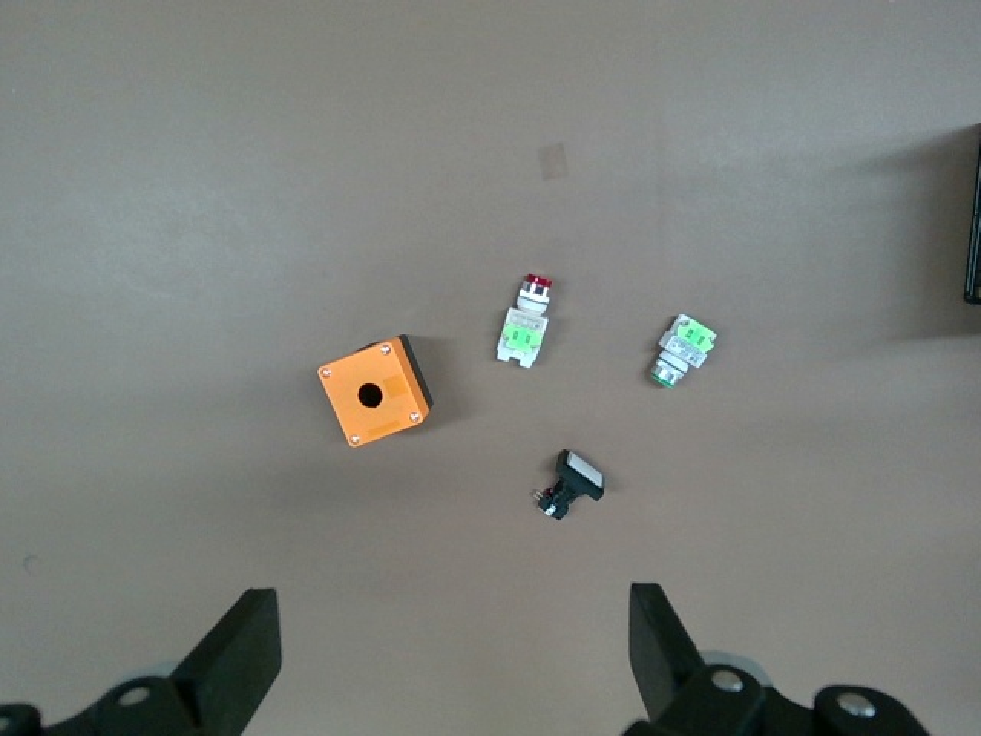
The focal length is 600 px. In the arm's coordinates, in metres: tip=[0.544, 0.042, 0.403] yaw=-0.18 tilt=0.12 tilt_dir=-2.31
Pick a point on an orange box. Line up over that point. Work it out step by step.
Orange box: at (376, 390)
Going straight down, the gripper lands at: (511, 358)
Offset right in the picture ≈ -0.118 m
Offset up in the picture ≈ -0.018 m
Picture right, in the arm's axes = (cos(yaw), sin(yaw)) = (cos(-0.18), sin(-0.18)) = (0.984, -0.179)
Picture up, in the arm's axes = (-sin(yaw), cos(yaw)) = (0.179, 0.984)
Move = offset right × picture right + offset up × picture up = -0.118 × (0.984, -0.179) + (-0.018) × (0.179, 0.984) = (-0.119, 0.003) m
Target = tip + move = (0.544, 0.042) + (-0.119, 0.003) = (0.425, 0.045) m
Distance to move = √((-0.119)² + 0.003²) = 0.119 m
Already lined up (within 0.02 m)? 0.119 ≥ 0.02, so no
